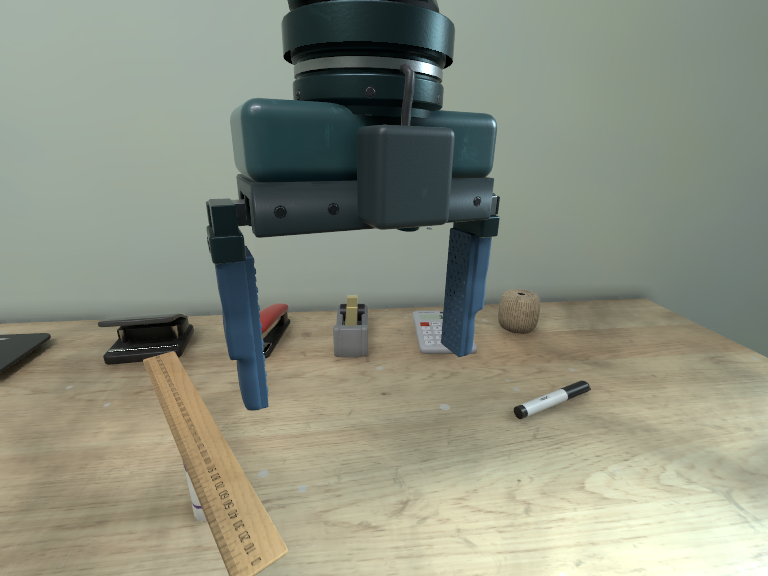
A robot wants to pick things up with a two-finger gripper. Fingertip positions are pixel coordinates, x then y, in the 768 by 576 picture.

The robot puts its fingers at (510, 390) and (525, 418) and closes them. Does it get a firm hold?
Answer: No

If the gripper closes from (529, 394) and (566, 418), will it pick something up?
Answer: Yes

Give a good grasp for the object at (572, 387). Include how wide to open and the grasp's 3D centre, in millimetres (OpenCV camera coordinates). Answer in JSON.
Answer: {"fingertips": [[542, 391], [571, 412]], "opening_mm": 50, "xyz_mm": [242, 160, 535]}

